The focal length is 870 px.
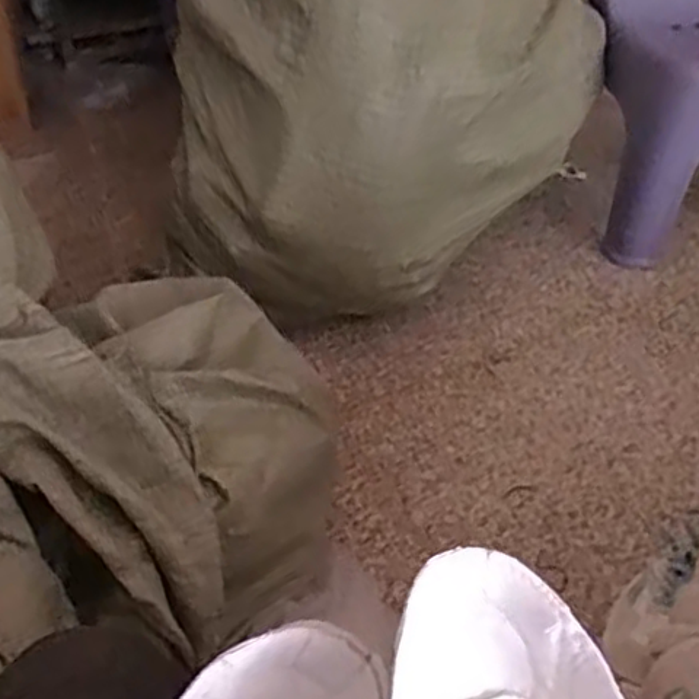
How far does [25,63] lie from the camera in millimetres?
1661

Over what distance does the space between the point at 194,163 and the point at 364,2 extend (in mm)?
308

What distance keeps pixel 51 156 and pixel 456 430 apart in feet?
2.939

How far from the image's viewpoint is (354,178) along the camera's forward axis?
1126mm

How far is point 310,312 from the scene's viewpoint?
1261mm

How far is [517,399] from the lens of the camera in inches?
48.36

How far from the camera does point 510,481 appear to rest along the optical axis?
111.8 centimetres

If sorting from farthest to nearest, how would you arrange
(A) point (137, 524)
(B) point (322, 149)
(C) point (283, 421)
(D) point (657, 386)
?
1. (D) point (657, 386)
2. (B) point (322, 149)
3. (C) point (283, 421)
4. (A) point (137, 524)

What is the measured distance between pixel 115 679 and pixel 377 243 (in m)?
0.798

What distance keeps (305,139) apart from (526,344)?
445mm

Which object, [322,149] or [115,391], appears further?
[322,149]

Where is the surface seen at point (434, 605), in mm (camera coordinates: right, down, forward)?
(43, 130, 433)

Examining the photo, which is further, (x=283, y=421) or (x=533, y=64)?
(x=533, y=64)

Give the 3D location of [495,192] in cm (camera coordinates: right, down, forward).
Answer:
(20.8, -22.0, 127.3)

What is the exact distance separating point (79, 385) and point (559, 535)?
59.9cm

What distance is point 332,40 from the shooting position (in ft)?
3.572

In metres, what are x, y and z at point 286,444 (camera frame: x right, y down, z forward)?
(-0.066, 0.100, 0.895)

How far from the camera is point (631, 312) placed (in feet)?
4.487

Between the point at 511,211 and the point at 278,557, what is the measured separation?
846mm

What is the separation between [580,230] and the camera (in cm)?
155.2

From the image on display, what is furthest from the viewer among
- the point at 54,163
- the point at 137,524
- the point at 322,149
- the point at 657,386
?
the point at 54,163

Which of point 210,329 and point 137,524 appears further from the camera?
point 210,329

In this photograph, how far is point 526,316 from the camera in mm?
1347
